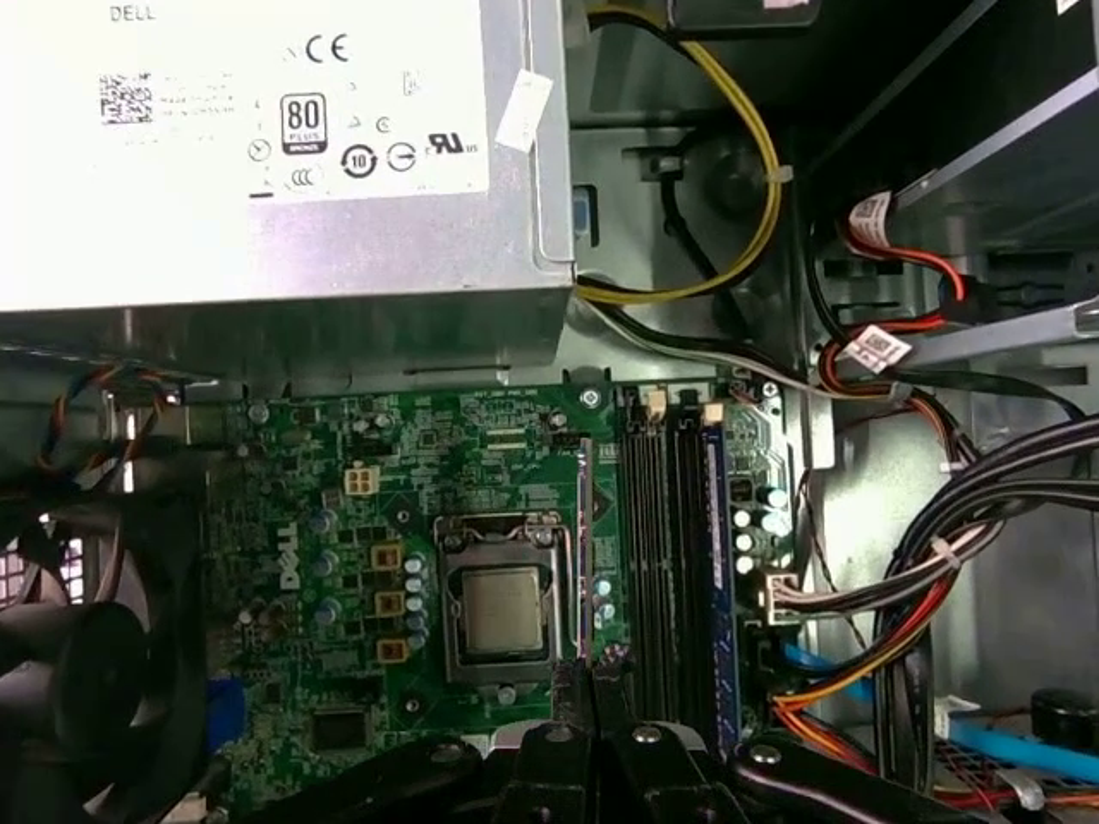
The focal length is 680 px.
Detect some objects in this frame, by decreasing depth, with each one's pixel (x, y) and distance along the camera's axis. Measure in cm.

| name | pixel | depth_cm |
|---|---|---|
| black cable | [727, 308] | 28.4 |
| green motherboard | [383, 572] | 27.0 |
| silver CPU processor | [505, 579] | 26.5 |
| black cable | [622, 318] | 26.2 |
| blue cable | [996, 745] | 23.7 |
| black cable | [902, 687] | 22.4 |
| black cable | [910, 586] | 22.2 |
| red cable | [974, 800] | 22.0 |
| black cable | [1056, 442] | 20.7 |
| red cable | [926, 258] | 20.4 |
| black cable | [1082, 495] | 19.6 |
| black cooling fan | [102, 699] | 16.9 |
| silver CPU processor | [287, 189] | 13.1 |

